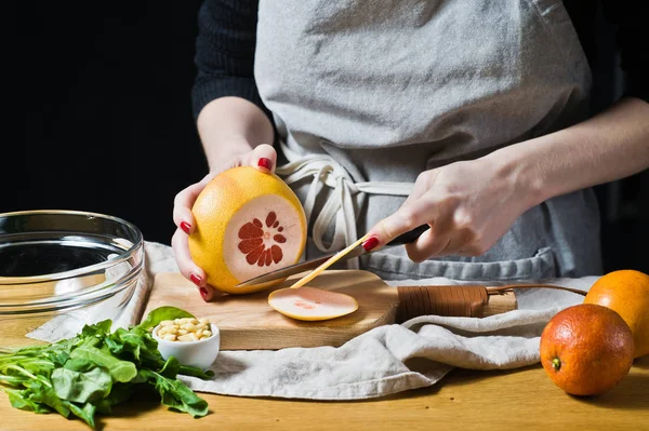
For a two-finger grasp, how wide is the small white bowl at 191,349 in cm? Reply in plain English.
For the small white bowl at 191,349, the width is 5 centimetres.
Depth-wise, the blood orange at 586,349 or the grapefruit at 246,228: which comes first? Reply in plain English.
Between the blood orange at 586,349 and the grapefruit at 246,228, the one closer to the camera is the blood orange.
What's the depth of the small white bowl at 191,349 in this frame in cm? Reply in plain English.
From the lens, the small white bowl at 191,349 is about 118 centimetres away.
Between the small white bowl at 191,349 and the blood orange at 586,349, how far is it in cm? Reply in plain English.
The small white bowl at 191,349 lies at a distance from the blood orange at 586,349 of about 34 centimetres.
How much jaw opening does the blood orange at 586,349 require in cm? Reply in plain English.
Width-wise, the blood orange at 586,349 comes in at 8 centimetres.
